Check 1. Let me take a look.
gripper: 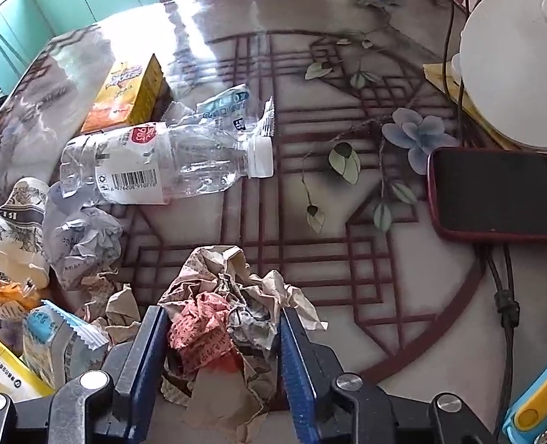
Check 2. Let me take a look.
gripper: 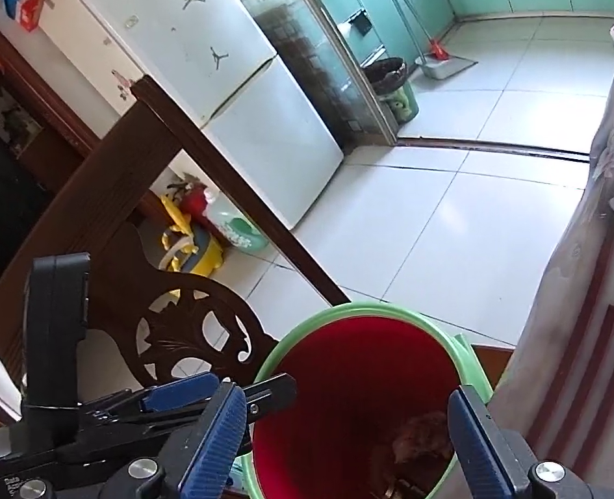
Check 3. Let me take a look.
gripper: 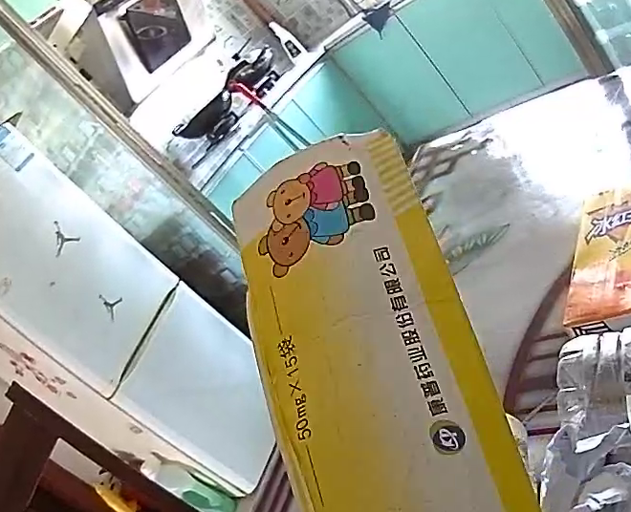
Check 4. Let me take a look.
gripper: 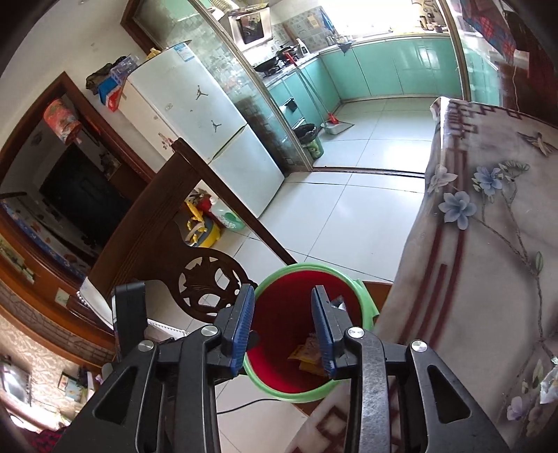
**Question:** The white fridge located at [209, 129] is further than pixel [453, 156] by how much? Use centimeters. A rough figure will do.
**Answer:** 98 cm

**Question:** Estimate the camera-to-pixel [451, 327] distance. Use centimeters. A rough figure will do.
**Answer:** 15 cm

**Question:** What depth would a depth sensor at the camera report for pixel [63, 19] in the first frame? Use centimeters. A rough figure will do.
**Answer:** 202 cm

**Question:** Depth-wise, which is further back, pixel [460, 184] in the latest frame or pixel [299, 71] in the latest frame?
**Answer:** pixel [299, 71] in the latest frame

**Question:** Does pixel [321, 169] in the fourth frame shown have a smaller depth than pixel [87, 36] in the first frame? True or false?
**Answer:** false

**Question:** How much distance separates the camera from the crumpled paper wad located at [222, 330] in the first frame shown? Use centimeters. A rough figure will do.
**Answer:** 11 cm

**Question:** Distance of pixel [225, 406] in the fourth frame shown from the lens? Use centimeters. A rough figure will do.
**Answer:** 89 cm

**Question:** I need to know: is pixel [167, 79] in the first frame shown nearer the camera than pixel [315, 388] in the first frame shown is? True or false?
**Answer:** false

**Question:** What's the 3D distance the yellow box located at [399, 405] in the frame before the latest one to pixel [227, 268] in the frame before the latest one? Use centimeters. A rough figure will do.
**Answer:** 200 cm

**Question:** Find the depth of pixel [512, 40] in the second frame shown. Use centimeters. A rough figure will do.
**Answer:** 183 cm

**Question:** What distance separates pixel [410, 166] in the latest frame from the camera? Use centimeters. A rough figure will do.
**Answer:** 121 cm

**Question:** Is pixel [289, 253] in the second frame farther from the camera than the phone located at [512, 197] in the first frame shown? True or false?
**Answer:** true

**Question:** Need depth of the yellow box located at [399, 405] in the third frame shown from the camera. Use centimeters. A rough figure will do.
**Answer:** 11 cm

